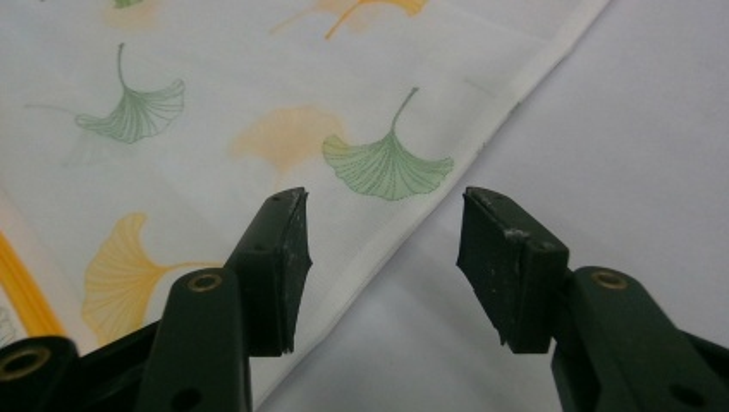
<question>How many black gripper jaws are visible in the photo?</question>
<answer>Two black gripper jaws are visible.</answer>
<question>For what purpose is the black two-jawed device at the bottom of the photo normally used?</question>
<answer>Grasping and holding objects.</answer>
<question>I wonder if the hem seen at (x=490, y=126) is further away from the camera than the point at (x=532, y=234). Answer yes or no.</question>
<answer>Yes</answer>
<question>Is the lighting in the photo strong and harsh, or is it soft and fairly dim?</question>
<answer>The lighting is soft and fairly dim.</answer>
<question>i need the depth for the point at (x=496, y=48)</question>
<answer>18.3 centimeters</answer>
